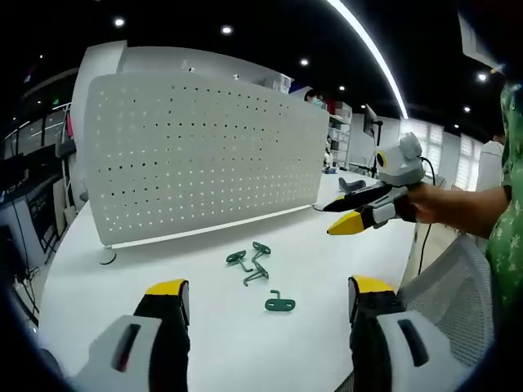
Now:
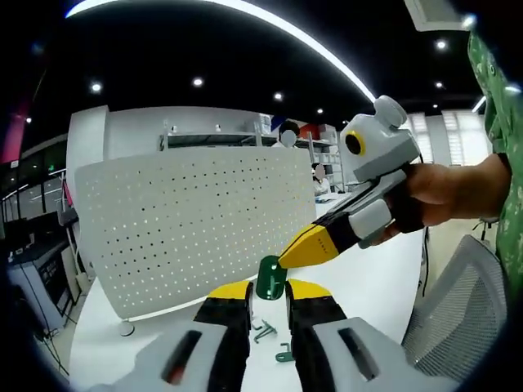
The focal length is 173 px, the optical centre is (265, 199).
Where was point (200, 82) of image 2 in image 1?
[229, 30]
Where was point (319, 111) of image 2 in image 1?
[341, 88]
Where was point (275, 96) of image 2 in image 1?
[301, 62]
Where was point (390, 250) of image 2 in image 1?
[383, 231]
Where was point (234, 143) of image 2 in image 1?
hidden
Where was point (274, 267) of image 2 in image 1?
moved
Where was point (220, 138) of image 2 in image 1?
hidden
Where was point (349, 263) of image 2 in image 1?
hidden
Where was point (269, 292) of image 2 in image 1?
moved
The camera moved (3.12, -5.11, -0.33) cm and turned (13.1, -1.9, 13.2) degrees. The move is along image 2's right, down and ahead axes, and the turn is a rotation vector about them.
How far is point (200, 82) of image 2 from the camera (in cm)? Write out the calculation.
In image 1: (229, 30)
Lens distortion: too large to triangulate
Depth by eye ≈ 206.6 cm
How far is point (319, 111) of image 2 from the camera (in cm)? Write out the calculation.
In image 1: (341, 88)
Lens distortion: too large to triangulate
Depth by eye ≈ 420.8 cm
